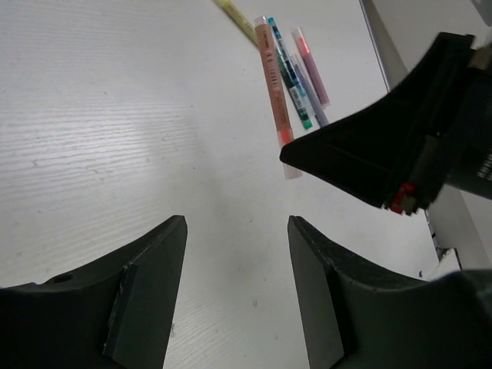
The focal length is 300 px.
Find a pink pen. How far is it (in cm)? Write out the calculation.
Location: (303, 48)
Endpoints: (295, 28), (327, 105)
Apparent size = sqrt((327 - 295)^2 + (105 - 28)^2) = 83 px
Actual size ≈ 12.1 cm
Depth = focal length * actual size / apparent size = 300 * 12.1 / 83 = 43.7 cm
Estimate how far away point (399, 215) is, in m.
0.54
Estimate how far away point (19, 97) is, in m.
0.21
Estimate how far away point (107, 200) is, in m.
0.23
